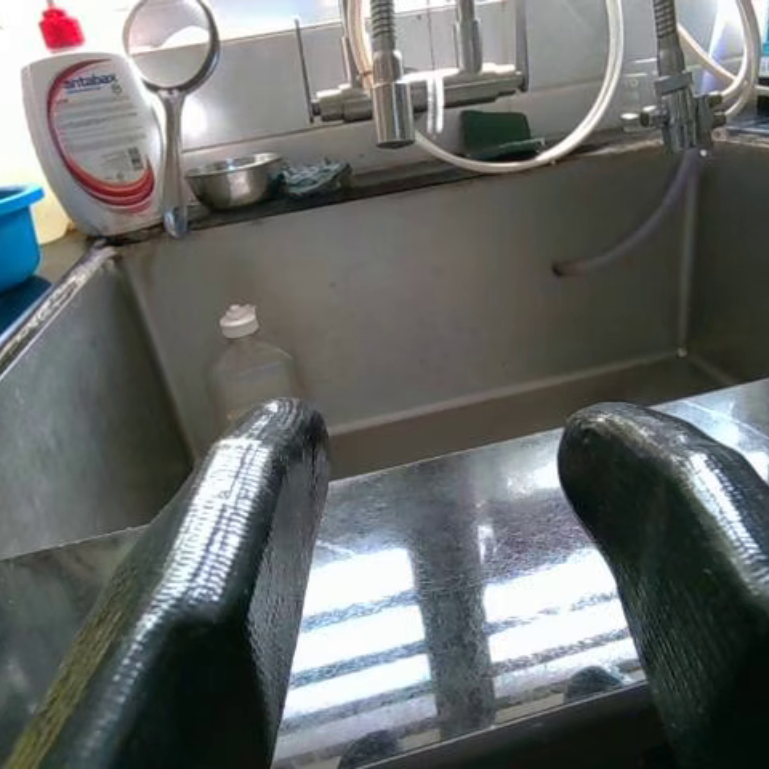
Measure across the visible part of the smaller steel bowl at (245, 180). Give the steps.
Actual size ≈ 7.3 cm
Edges: (192, 191), (278, 174)
Size in the image = √((278 - 192)² + (191 - 174)²) = 88 px
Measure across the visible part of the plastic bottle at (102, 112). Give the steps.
Actual size ≈ 9.0 cm
Edges: (33, 136), (148, 97)
Size in the image = √((148 - 33)² + (136 - 97)²) = 121 px
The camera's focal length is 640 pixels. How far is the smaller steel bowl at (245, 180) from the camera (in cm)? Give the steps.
Depth = focal length · actual size / size in the image = 640 · 7.3 / 88 = 53.1 cm
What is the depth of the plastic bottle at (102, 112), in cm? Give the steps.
Depth = focal length · actual size / size in the image = 640 · 9.0 / 121 = 47.6 cm
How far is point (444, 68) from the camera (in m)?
0.554
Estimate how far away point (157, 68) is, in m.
0.518
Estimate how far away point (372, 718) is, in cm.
10.8
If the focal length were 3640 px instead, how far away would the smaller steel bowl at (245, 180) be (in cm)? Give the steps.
Depth = focal length · actual size / size in the image = 3640 · 7.3 / 88 = 302.0 cm
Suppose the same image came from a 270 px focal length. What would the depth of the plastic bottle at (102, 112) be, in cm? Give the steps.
Depth = focal length · actual size / size in the image = 270 · 9.0 / 121 = 20.1 cm
